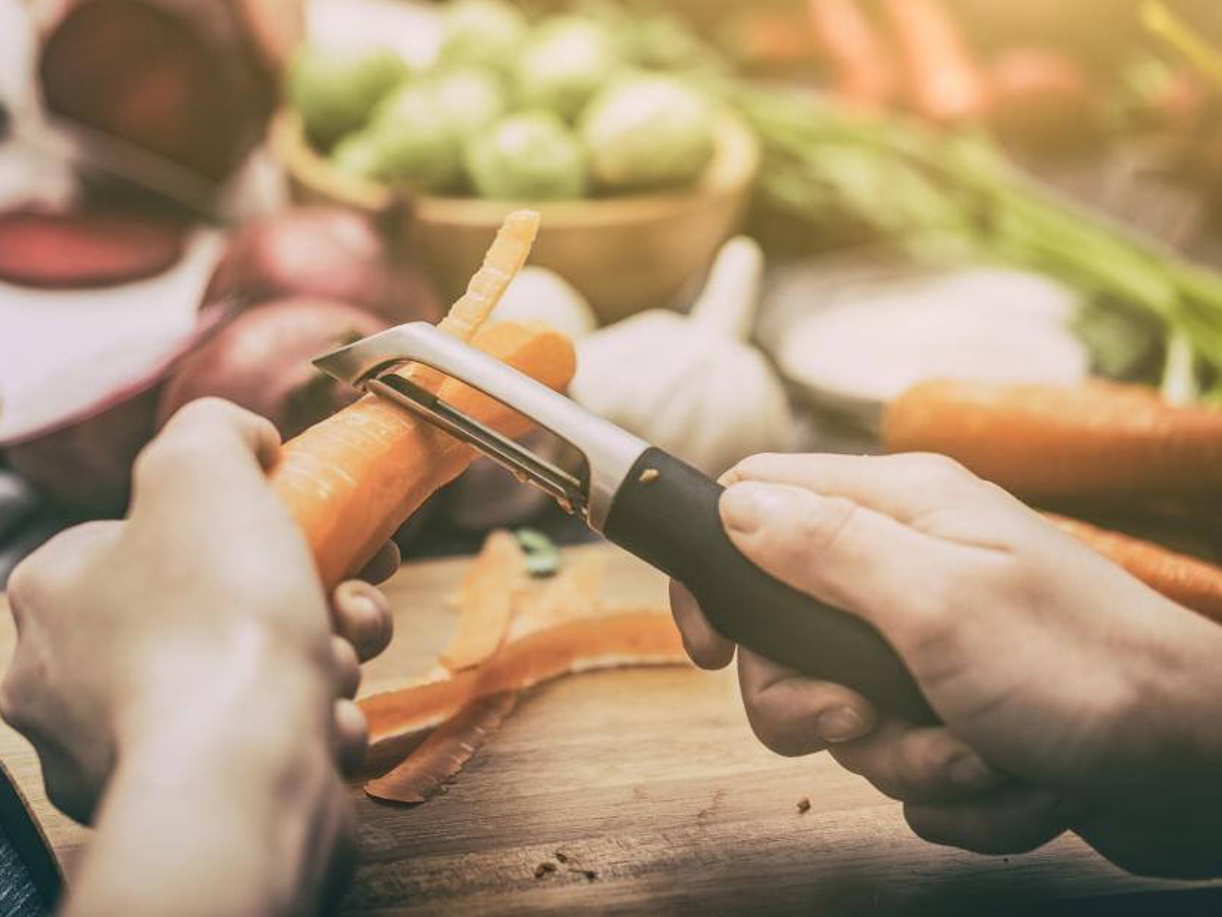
depth at the surface at (435, 142):
773 mm.
nearest to cam (the peeled carrot seen at (397, 456)|the bowl of brussels sprouts seen at (528, 144)):
The peeled carrot.
estimated depth of the vegetable peeler seen at (635, 508):
467 mm.
which farther the surface at (817, 222) vs the surface at (716, 448):
The surface at (817, 222).
the wooden bowl seen at (571, 234) depth from viewpoint:
751 mm.
the surface at (163, 300) depth (from camera):
795 mm.
